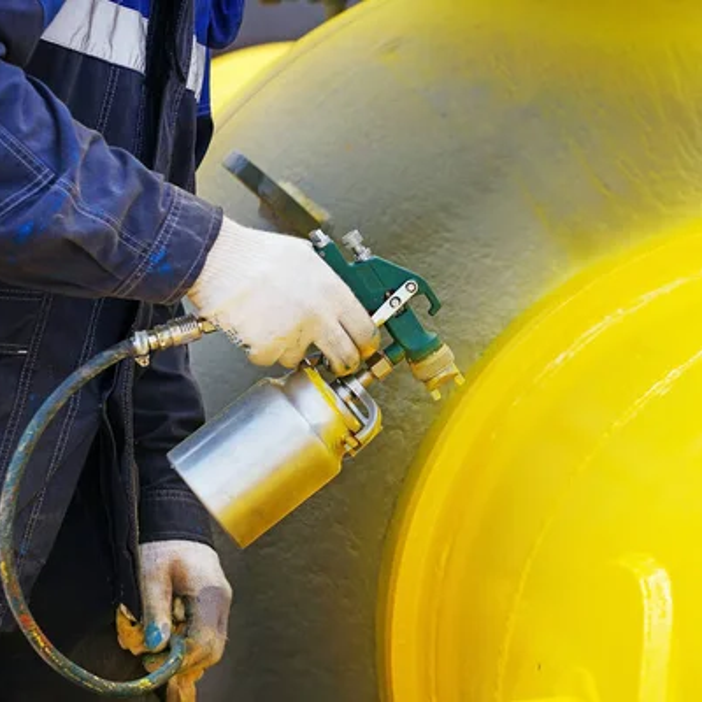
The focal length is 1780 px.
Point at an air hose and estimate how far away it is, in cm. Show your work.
Location: (13, 492)
Edges: (58, 671), (104, 351)
Size in the image = √((104 - 58)² + (671 - 351)²) = 323 px
Real size ≈ 26.1 cm
Depth = focal length × real size / size in the image = 1780 × 26.1 / 323 = 143.8 cm
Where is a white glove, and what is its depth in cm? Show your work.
Location: (281, 300)
Edges: (207, 258), (374, 351)
Size in the image = √((374 - 207)² + (351 - 258)²) = 191 px
Real size ≈ 15.6 cm
Depth = focal length × real size / size in the image = 1780 × 15.6 / 191 = 145.4 cm
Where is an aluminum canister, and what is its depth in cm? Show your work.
Location: (274, 450)
Edges: (199, 497), (365, 392)
Size in the image = √((365 - 199)² + (497 - 392)²) = 196 px
Real size ≈ 16.1 cm
Depth = focal length × real size / size in the image = 1780 × 16.1 / 196 = 146.2 cm
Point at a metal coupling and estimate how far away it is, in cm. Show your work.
Location: (169, 336)
Edges: (134, 348), (209, 322)
Size in the image = √((209 - 134)² + (348 - 322)²) = 79 px
Real size ≈ 6.5 cm
Depth = focal length × real size / size in the image = 1780 × 6.5 / 79 = 146.5 cm
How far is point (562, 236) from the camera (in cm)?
163.6
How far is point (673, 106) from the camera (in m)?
1.67
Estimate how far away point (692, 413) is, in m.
1.45
